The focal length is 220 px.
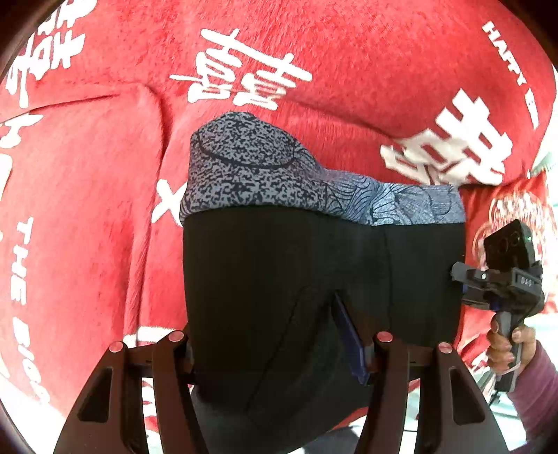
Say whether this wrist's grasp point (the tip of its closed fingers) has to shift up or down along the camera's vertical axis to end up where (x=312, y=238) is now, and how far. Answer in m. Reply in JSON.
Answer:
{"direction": "up", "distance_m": 0.034}

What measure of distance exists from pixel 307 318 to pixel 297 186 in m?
0.067

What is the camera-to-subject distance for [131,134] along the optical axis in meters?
0.200

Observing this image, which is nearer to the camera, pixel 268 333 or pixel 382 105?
pixel 268 333

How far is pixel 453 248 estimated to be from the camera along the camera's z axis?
0.532 ft

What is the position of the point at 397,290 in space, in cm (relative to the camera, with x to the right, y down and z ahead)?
(9.4, 4.2, 15.2)

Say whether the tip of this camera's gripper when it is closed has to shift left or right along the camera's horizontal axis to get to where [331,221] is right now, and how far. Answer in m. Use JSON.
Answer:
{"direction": "right", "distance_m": 0.030}

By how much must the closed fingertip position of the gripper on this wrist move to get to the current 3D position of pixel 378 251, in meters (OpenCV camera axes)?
(0.074, -0.024, 0.020)

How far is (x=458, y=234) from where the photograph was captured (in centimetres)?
16.2

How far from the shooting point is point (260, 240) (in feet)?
0.315

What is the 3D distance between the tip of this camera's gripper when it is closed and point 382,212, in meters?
0.100

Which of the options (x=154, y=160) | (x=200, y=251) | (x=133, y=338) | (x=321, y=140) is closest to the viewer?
(x=200, y=251)

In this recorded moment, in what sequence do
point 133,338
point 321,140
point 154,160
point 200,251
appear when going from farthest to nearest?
point 321,140, point 154,160, point 133,338, point 200,251

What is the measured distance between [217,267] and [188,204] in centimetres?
3.4

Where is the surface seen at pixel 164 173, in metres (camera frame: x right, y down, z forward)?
(-0.138, -0.077, 0.222)

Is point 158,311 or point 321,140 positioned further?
point 321,140

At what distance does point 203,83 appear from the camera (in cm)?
23.2

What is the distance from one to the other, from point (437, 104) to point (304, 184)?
30.1 cm

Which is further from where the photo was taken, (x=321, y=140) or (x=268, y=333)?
(x=321, y=140)

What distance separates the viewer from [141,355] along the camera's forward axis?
63 millimetres

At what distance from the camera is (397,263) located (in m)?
0.155

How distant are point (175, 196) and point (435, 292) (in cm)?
28.6

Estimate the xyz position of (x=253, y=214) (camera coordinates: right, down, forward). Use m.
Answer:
(-0.012, -0.011, 0.096)

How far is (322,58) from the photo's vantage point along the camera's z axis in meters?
0.184

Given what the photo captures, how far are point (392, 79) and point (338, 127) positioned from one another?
4.40 inches

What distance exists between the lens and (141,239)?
0.648ft

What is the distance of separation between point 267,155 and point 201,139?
37 millimetres
